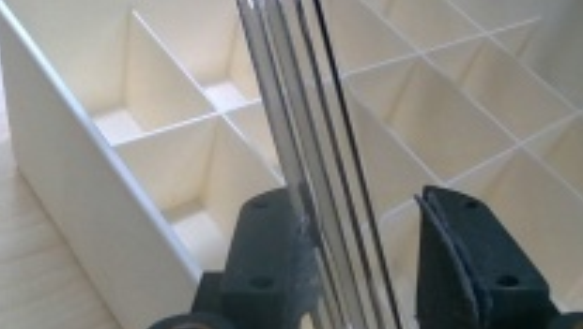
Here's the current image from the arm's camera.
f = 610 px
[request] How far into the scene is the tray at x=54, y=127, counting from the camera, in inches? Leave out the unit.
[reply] 7.2
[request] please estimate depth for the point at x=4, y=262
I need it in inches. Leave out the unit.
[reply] 8.2
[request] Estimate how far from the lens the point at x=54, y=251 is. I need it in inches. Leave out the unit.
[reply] 8.5
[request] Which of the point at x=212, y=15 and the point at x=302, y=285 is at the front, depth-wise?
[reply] point at x=302, y=285
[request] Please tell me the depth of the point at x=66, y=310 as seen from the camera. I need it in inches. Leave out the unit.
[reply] 8.0
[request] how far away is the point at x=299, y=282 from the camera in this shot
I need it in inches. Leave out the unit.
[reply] 3.4
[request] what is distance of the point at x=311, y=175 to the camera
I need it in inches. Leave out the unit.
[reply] 3.3
